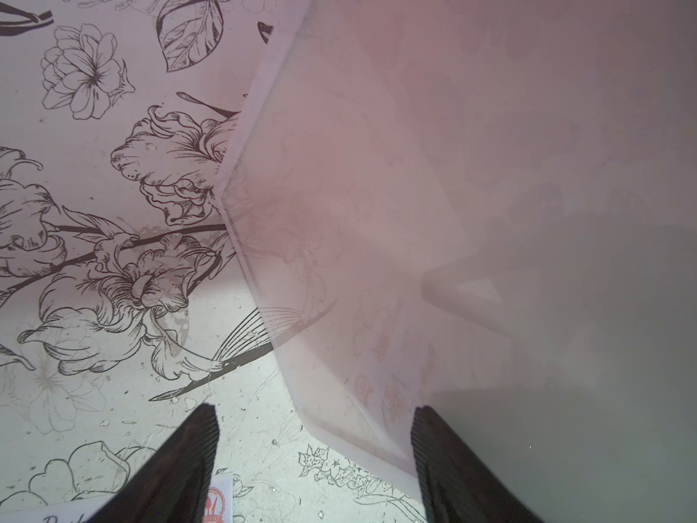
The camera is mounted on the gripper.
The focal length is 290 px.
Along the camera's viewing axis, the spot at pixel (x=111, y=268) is 172 mm out.
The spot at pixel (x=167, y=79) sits 196 mm from the camera.
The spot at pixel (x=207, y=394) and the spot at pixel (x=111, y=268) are 97 mm apart.
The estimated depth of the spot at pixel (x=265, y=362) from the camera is 197 mm.
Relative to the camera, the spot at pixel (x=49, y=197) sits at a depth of 164 mm.
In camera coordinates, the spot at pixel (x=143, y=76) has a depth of 191 mm.
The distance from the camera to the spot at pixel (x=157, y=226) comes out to 183 mm.
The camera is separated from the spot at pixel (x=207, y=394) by 182 mm.
